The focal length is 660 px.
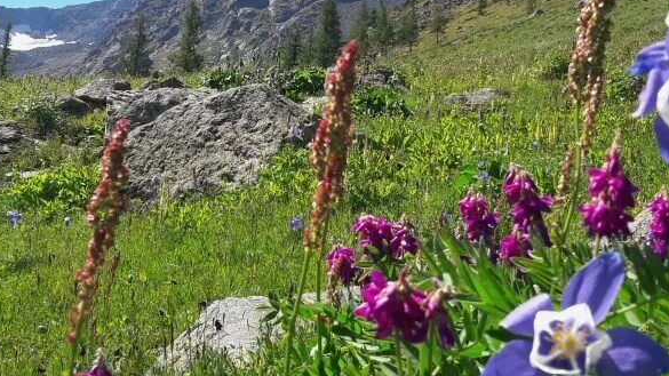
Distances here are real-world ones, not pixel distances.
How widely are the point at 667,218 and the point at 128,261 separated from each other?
5564 mm

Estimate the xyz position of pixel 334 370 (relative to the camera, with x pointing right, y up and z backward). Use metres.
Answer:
(0.00, -0.60, -2.24)

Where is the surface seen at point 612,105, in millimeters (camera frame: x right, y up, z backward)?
(4761, 1408, -11062)

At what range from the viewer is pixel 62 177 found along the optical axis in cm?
1042

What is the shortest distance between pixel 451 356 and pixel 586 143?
86 cm

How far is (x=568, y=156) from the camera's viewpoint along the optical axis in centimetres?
205

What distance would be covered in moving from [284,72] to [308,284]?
11.5m

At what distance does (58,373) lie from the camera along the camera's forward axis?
183 inches

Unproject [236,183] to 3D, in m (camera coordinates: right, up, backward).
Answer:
(-1.39, 0.08, -9.53)

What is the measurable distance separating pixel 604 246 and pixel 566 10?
56.5 metres

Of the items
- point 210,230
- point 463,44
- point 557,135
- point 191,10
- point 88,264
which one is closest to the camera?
point 88,264

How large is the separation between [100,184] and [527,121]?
955cm

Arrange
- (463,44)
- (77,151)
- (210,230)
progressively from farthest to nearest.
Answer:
(463,44)
(77,151)
(210,230)

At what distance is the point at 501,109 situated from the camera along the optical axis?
11.5 metres

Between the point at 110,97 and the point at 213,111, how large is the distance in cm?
545

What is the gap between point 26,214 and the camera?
31.5ft

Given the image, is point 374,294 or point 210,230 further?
point 210,230

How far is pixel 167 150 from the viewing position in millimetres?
10784

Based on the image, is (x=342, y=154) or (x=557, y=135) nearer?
(x=342, y=154)

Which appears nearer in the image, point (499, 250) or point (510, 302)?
point (510, 302)

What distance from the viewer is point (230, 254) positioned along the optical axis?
676cm

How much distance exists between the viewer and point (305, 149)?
9.62 meters

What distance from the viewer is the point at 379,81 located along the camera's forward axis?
53.4 ft
